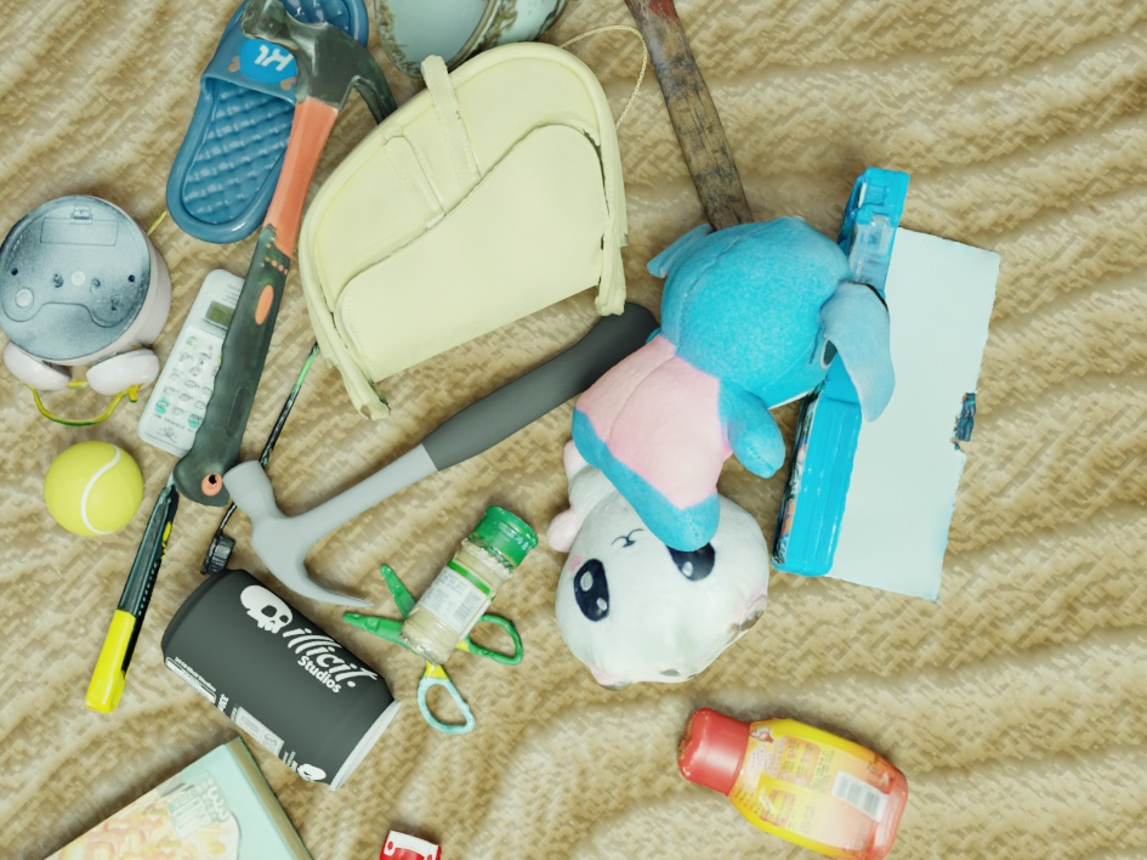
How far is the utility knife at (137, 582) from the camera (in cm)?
77.0
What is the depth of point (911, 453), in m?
0.64
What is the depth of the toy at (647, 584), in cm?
70.8
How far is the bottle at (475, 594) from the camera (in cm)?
73.1
